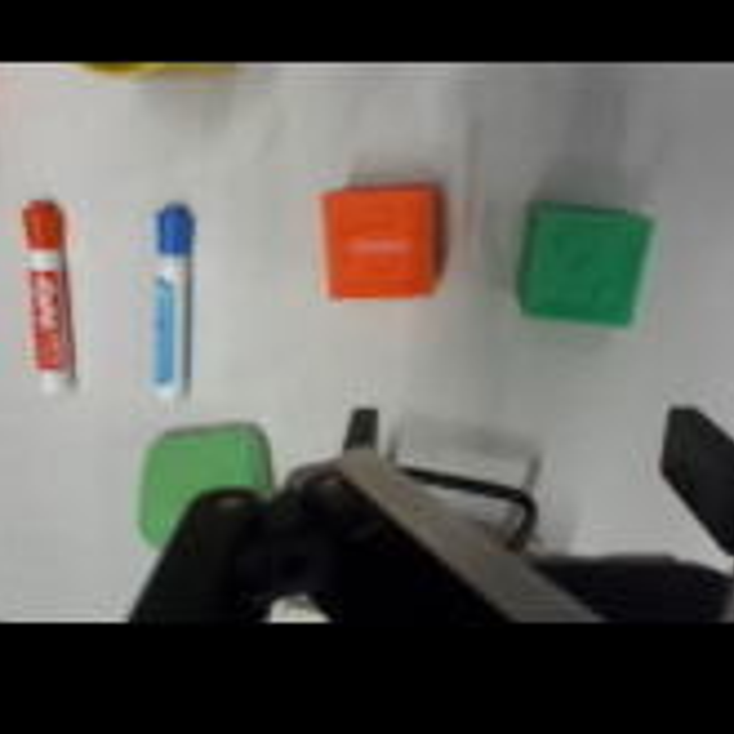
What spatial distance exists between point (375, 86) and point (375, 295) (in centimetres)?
11.7

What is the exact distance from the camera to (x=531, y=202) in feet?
0.959

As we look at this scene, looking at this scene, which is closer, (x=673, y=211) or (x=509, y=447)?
(x=673, y=211)

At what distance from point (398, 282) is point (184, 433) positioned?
0.636 ft

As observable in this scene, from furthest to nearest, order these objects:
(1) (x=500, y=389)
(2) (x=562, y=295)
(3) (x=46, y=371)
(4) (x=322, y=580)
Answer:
(3) (x=46, y=371)
(1) (x=500, y=389)
(2) (x=562, y=295)
(4) (x=322, y=580)

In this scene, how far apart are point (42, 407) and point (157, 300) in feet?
0.419

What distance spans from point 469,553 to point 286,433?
0.958 feet

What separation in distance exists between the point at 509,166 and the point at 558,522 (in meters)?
0.229

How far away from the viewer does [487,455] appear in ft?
1.132

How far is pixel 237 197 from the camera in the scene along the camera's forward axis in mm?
321

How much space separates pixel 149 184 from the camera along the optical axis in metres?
0.329

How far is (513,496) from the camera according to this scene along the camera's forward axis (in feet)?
0.992

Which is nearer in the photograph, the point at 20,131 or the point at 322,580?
the point at 322,580

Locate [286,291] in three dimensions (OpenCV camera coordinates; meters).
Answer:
(-0.048, -0.047, 0.334)

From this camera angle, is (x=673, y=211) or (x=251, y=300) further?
(x=251, y=300)

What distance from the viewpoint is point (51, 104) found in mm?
324

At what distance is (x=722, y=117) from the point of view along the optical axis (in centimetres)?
26.3

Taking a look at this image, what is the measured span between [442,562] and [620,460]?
29.2 centimetres

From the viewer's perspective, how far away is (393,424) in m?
0.349

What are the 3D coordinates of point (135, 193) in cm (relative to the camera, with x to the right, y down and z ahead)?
(-13.7, -10.4, 33.2)

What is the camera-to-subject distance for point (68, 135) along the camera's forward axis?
328 mm

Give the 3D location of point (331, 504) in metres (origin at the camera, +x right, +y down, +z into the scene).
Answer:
(-0.007, 0.026, 0.105)

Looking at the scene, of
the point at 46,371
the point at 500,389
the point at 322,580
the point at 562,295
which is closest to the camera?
the point at 322,580
